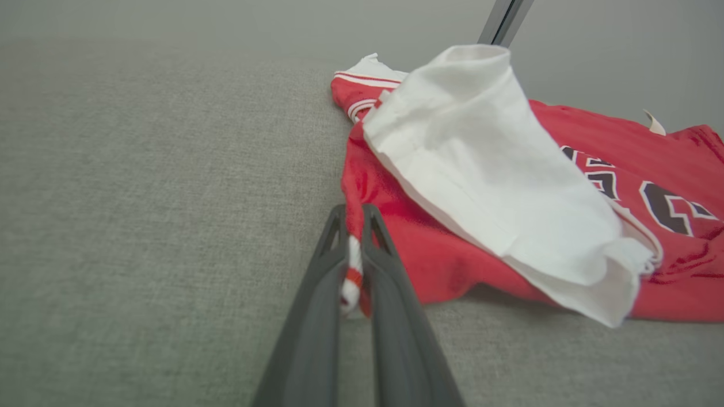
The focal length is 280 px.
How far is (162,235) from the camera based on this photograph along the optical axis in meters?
0.120

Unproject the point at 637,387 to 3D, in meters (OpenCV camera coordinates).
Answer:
(0.115, 0.078, 0.113)

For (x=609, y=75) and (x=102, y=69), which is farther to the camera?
(x=609, y=75)

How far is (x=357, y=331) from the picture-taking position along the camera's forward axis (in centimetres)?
10.7

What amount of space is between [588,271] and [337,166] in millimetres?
127

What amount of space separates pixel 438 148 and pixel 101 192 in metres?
0.157

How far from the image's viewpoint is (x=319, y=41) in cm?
53.5

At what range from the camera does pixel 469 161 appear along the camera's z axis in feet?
0.388

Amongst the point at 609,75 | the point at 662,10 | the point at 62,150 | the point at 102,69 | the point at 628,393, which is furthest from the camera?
the point at 609,75

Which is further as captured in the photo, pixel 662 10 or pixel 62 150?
pixel 662 10

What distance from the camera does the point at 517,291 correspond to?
111 millimetres

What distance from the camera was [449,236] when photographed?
0.383 ft

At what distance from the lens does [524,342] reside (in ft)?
0.382

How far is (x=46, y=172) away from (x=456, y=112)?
0.198m

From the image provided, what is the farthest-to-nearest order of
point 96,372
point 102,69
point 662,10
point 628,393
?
1. point 662,10
2. point 102,69
3. point 628,393
4. point 96,372

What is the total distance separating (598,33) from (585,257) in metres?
0.664

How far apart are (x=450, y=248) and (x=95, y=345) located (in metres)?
0.129

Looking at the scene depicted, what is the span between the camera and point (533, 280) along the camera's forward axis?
0.107 metres

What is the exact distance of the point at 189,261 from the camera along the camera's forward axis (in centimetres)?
11.5

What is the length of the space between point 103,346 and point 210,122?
0.134 meters

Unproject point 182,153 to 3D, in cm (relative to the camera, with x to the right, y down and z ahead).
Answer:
(-10.0, -2.8, 15.5)

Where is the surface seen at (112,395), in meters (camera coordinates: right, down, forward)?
(-0.076, 0.059, 0.083)
